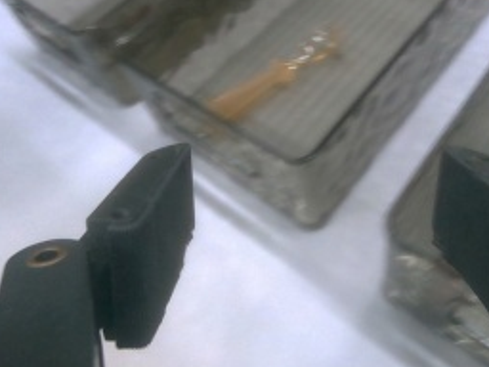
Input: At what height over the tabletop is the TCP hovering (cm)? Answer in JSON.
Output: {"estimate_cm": 13.6}
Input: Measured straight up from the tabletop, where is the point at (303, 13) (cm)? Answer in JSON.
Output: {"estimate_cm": 0.0}
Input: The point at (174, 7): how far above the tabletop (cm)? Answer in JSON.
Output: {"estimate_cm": 7.1}
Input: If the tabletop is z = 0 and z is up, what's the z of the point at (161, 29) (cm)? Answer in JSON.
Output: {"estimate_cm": 6.4}
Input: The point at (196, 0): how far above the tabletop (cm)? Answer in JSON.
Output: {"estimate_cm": 6.5}
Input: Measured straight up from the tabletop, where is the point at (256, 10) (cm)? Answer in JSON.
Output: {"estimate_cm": 2.2}
